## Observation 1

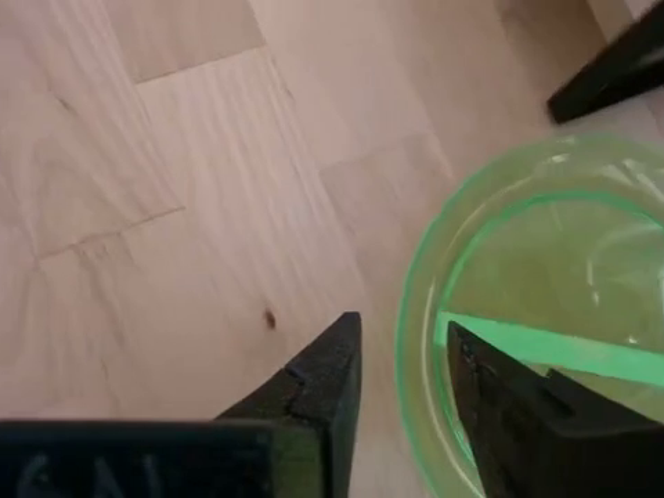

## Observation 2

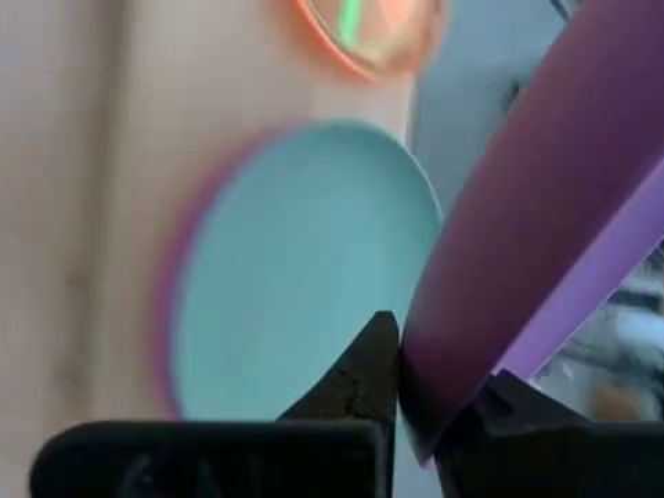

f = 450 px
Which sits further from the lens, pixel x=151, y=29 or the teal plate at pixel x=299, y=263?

teal plate at pixel x=299, y=263

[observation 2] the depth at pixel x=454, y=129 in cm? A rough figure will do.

197

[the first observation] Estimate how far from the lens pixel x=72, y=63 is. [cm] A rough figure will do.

15

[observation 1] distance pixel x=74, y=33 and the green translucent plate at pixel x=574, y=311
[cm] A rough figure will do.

20

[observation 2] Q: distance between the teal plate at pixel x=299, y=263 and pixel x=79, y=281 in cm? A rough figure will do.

11

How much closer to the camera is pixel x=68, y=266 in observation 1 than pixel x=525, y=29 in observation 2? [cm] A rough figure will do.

222

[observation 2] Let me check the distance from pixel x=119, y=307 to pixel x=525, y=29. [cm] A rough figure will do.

273

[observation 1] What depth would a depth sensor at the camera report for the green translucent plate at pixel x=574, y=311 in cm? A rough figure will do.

16

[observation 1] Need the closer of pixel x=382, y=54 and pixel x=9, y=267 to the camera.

pixel x=9, y=267

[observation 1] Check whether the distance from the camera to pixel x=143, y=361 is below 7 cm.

no

